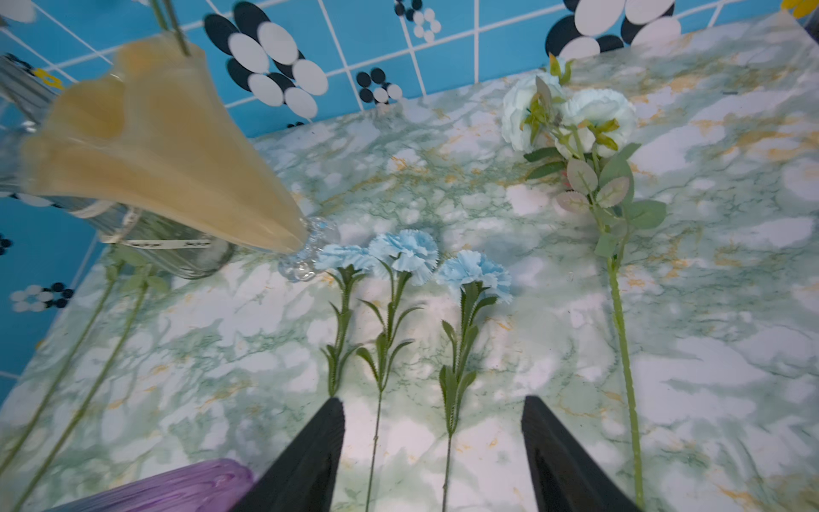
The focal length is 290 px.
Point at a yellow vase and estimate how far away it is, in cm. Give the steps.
Position in the image: (155, 146)
Opposite edges: (158, 214), (199, 48)
Size in the image = √((199 - 158)² + (214 - 48)²) = 171 px
Actual size ≈ 12.5 cm
Depth = focal length · actual size / size in the image = 290 · 12.5 / 171 = 21.2 cm
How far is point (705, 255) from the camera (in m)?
0.248
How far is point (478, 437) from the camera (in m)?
0.235
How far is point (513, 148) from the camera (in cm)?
35.4
